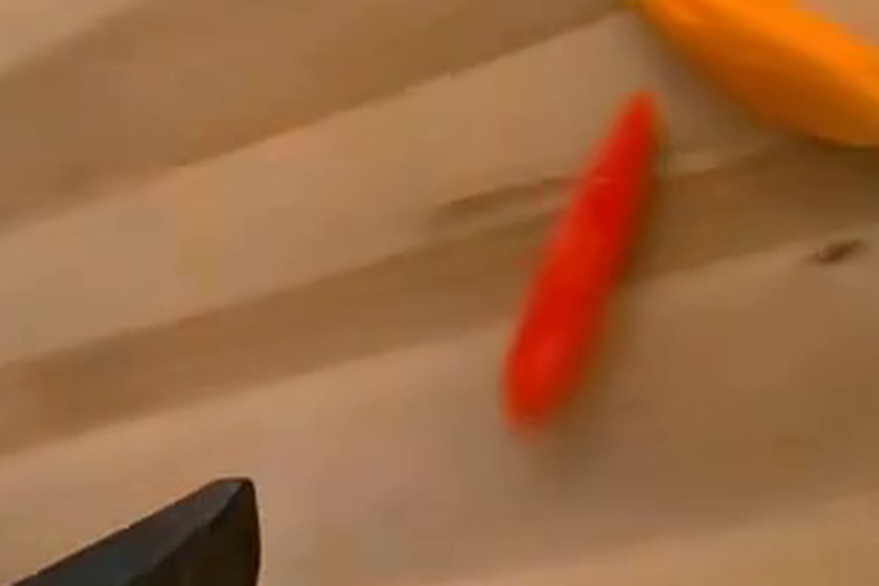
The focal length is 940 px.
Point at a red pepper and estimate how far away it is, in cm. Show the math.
Position in the image: (578, 262)
Endpoints: (517, 427), (652, 97)
Size in pixels = sqrt((652 - 517)**2 + (427 - 97)**2) = 357 px
Physical size ~ 5.9 cm
Depth = focal length * physical size / size in pixels = 940 * 5.9 / 357 = 15.5 cm
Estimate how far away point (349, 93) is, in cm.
16.9
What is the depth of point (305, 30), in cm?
17.0
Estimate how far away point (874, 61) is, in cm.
13.8
